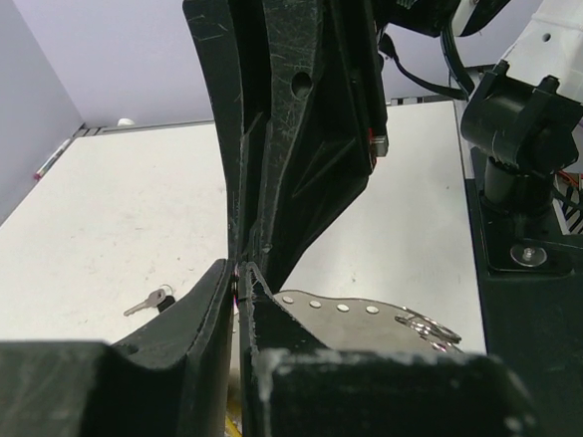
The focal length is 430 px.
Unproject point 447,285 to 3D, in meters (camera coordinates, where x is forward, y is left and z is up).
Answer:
(0.438, -0.152, -0.066)

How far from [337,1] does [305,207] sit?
0.260 feet

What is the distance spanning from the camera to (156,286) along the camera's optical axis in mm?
511

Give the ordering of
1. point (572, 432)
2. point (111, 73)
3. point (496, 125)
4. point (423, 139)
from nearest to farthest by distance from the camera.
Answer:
point (572, 432) < point (496, 125) < point (423, 139) < point (111, 73)

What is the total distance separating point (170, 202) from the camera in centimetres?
62.5

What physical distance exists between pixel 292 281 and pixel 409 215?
0.519 feet

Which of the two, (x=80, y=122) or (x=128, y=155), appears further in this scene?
(x=80, y=122)

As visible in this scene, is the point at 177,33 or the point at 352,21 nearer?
the point at 352,21

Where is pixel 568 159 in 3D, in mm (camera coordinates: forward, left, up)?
(407, -246, 52)

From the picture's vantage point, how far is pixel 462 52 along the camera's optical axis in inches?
27.31

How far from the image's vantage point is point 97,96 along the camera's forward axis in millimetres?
863

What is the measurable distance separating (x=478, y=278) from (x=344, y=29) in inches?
13.35

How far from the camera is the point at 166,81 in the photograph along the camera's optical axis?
80.8cm

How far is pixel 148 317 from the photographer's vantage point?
1.566ft

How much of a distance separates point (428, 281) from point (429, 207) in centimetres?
10.8

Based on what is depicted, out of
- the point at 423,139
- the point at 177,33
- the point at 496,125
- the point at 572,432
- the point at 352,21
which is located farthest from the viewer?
the point at 177,33

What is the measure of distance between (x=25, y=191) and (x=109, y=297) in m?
0.401

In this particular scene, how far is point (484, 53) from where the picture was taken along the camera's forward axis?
2.259ft

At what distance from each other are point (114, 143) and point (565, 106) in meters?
0.707

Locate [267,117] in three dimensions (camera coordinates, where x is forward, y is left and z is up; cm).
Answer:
(18.2, 1.0, 4.2)

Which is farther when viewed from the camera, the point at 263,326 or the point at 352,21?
the point at 352,21

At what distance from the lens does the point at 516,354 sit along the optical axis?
0.376m

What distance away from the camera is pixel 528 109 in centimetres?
37.8
